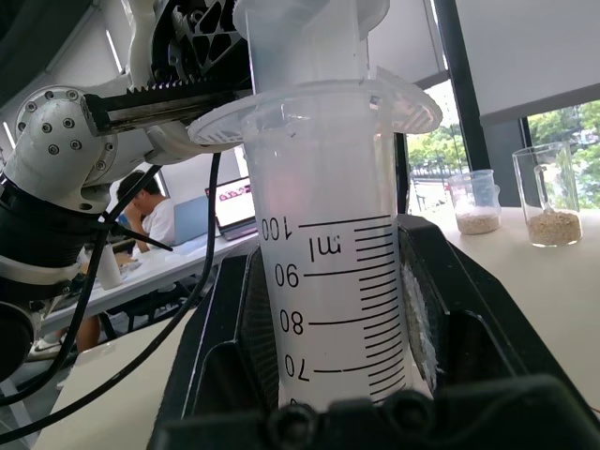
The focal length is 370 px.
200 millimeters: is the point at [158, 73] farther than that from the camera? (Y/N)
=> N
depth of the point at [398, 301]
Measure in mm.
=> 83 millimeters
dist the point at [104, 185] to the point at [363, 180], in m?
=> 0.201 meters
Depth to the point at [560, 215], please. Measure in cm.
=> 41.9 centimeters
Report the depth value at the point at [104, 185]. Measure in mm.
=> 228 millimeters
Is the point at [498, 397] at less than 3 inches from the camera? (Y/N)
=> Y
